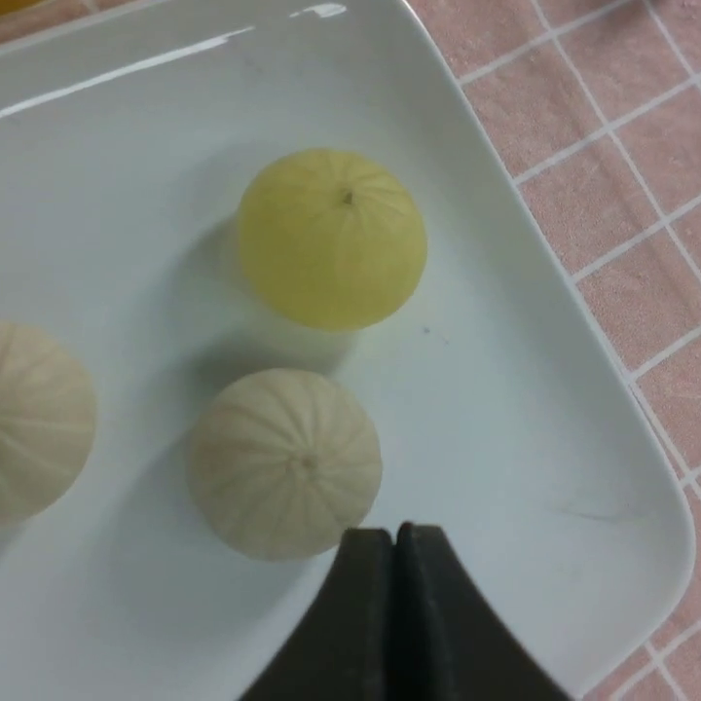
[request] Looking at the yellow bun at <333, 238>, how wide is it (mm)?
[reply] 54
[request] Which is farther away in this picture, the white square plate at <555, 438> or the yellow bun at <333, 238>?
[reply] white square plate
